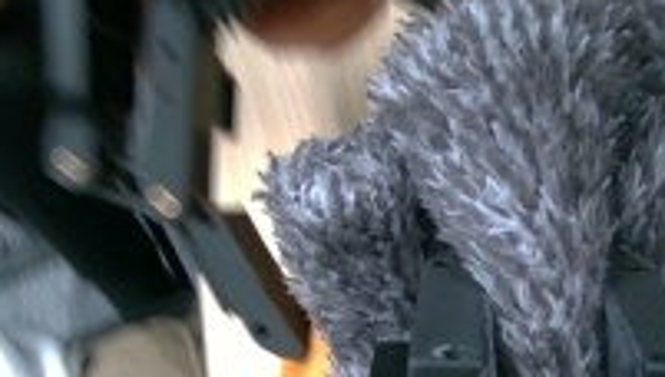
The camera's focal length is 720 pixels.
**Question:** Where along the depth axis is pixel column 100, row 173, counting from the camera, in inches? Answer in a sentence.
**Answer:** The camera is separated from pixel column 100, row 173 by 6.9 in.

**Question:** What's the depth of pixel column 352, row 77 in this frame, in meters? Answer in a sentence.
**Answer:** Pixel column 352, row 77 lies at roughly 0.332 m from the camera.

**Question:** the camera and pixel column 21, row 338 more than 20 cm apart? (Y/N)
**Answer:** Y

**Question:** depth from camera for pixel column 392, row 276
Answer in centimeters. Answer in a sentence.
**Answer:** Relative to the camera, pixel column 392, row 276 sits at a depth of 8.9 cm.

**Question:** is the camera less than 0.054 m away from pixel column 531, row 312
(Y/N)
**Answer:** N

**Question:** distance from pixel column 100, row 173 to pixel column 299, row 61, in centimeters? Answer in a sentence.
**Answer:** The vector from pixel column 100, row 173 to pixel column 299, row 61 has a length of 19.0 cm.

